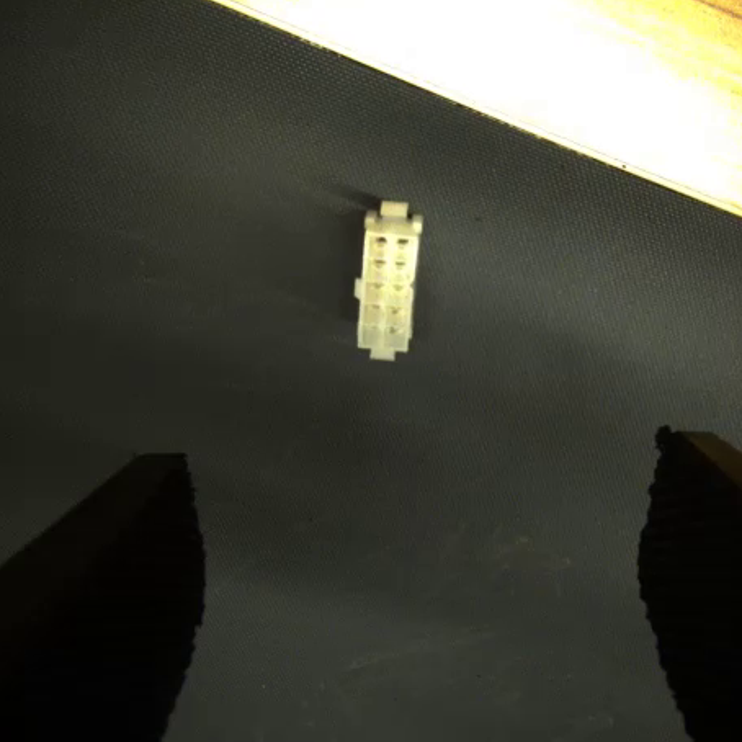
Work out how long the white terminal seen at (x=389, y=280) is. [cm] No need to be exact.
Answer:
3 centimetres
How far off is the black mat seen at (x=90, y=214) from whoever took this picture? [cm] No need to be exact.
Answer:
18 centimetres
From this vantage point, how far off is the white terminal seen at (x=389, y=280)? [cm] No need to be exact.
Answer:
18 centimetres
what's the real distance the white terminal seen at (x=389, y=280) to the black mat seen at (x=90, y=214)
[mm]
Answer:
56 millimetres
